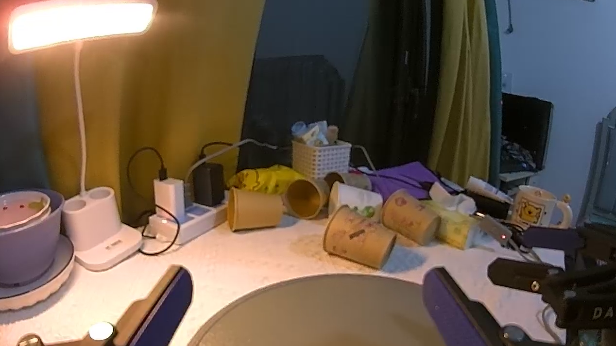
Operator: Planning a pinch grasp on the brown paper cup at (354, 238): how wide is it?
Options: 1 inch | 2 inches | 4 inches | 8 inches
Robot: 2 inches
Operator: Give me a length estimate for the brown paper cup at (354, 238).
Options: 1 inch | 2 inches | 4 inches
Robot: 4 inches
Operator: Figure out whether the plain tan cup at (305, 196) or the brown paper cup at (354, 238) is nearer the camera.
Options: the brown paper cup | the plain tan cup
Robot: the brown paper cup
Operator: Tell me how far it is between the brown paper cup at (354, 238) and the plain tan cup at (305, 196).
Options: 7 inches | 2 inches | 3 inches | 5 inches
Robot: 7 inches
